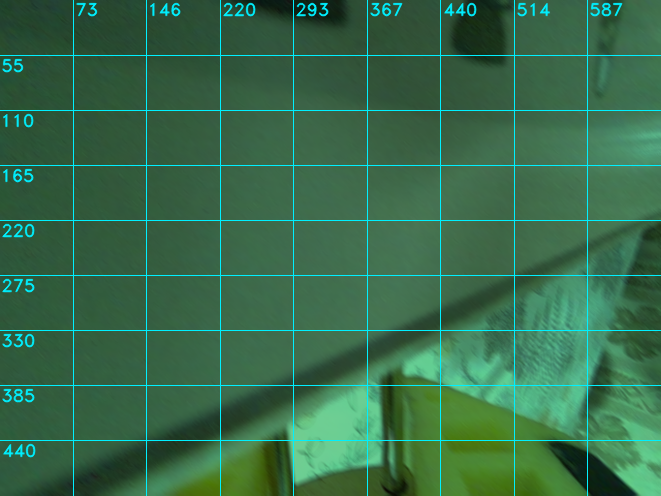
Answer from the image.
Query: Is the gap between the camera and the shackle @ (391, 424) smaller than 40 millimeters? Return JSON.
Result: {"value": false}
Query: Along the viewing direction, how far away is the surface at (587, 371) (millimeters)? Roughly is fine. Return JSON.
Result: {"value_mm": 433}
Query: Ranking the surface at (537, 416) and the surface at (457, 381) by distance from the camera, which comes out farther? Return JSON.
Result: {"value": "surface at (537, 416)"}
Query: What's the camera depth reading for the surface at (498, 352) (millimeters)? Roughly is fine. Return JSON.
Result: {"value_mm": 255}
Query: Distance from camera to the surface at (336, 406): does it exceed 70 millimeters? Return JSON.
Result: {"value": true}
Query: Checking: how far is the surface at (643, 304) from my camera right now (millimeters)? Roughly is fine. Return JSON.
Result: {"value_mm": 496}
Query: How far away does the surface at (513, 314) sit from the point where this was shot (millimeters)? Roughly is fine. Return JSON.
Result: {"value_mm": 258}
